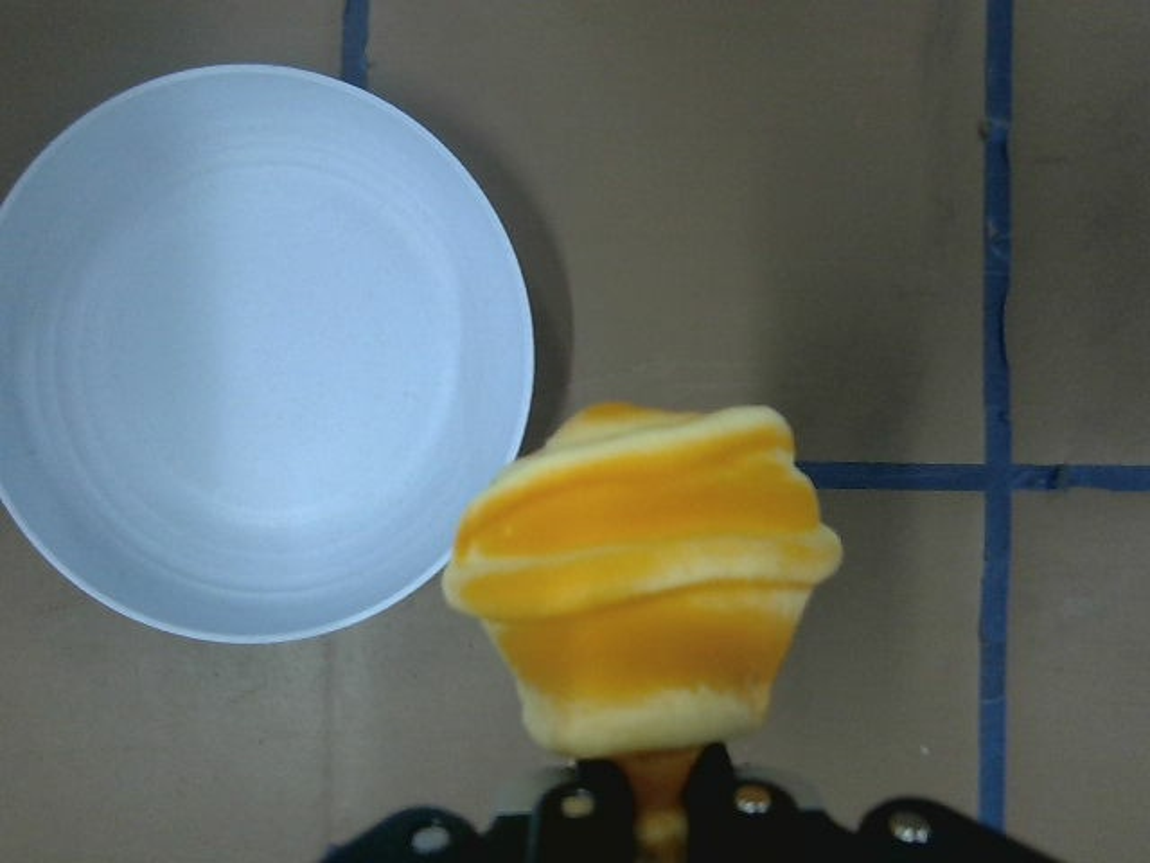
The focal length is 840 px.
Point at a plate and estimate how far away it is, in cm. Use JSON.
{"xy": [265, 315], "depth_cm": 31.1}
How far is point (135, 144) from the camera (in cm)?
29.8
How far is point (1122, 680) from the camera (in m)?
0.31
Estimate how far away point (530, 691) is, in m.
0.14
